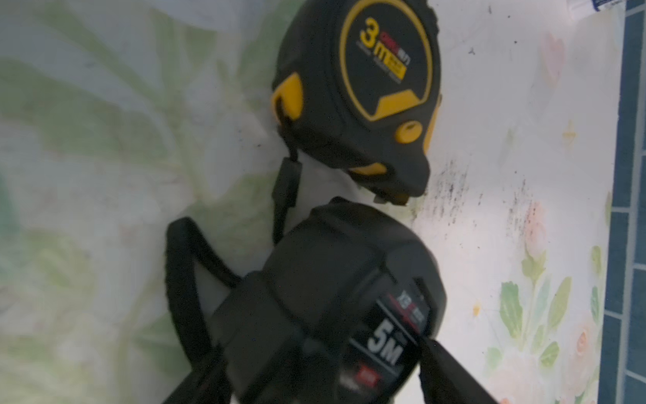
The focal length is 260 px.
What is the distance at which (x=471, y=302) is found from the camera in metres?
0.174

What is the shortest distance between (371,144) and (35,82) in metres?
0.097

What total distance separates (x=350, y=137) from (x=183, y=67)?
60 millimetres

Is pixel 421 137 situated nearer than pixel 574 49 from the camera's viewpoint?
Yes

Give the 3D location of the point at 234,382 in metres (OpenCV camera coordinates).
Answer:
(-0.022, 0.041, 0.063)

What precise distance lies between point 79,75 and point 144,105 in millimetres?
16

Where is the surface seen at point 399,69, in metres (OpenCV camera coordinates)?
(0.026, -0.041, 0.087)

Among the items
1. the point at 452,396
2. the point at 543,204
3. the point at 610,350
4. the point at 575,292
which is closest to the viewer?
the point at 452,396

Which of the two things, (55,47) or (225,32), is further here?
(225,32)

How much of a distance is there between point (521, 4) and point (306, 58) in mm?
200

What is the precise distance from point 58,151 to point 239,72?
0.059 metres

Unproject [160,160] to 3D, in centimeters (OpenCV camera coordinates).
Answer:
(-5.4, -1.3, 8.5)

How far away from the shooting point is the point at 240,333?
2.72 inches

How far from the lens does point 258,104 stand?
0.326ft

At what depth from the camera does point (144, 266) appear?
84 mm

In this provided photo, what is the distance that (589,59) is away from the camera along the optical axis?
0.795 ft

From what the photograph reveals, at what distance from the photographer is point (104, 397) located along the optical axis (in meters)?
0.080

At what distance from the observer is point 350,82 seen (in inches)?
3.12

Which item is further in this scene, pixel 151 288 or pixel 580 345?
pixel 580 345

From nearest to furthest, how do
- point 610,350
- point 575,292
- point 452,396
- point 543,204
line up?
point 452,396, point 543,204, point 575,292, point 610,350

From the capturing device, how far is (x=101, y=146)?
78 mm

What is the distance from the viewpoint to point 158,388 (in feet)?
0.287

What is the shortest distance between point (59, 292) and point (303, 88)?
0.297 feet
